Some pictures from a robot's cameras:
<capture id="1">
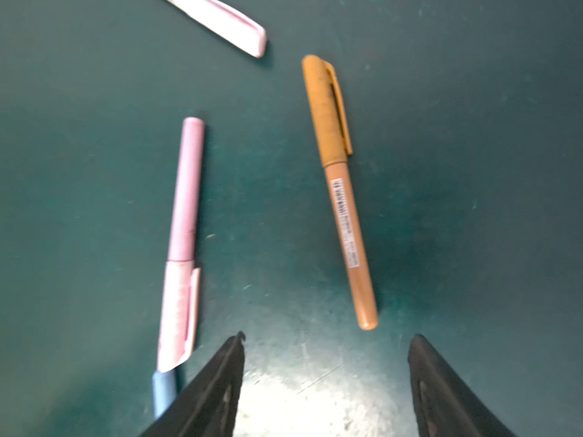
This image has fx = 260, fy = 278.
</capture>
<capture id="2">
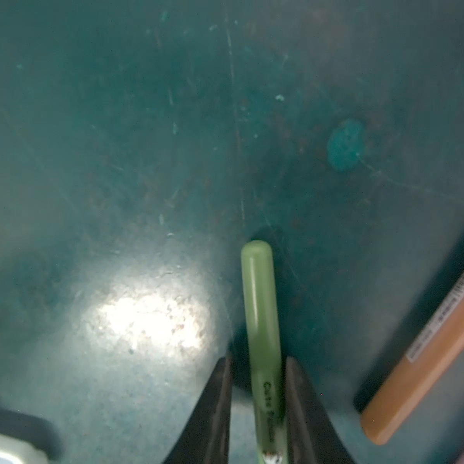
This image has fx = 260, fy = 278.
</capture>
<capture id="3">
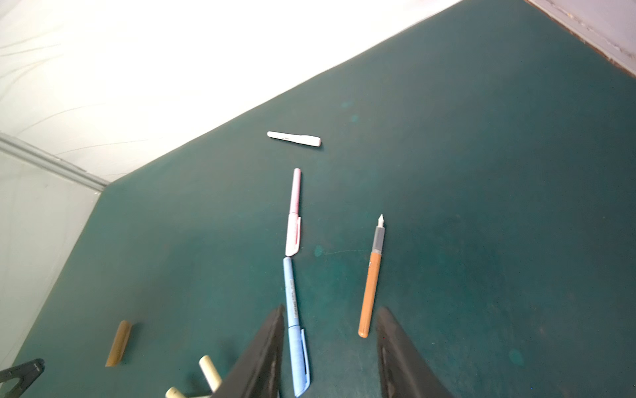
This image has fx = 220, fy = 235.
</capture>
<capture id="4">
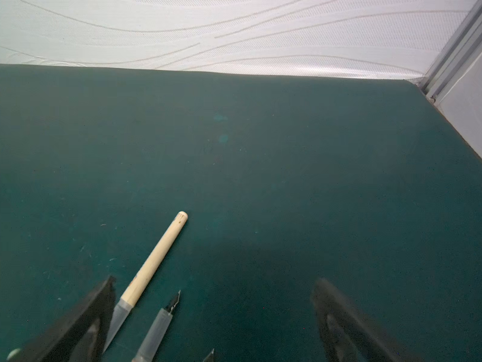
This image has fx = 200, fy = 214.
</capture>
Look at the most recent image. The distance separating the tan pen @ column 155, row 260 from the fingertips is 0.09 meters.
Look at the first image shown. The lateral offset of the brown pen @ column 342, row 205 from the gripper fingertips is 0.01 meters right.
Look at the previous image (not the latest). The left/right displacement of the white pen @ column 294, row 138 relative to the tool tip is 0.06 meters left.
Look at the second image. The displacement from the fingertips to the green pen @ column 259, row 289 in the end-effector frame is 0.00 meters right, 0.03 meters up and 0.00 meters forward.
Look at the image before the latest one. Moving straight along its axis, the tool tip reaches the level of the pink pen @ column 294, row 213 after 0.22 meters.
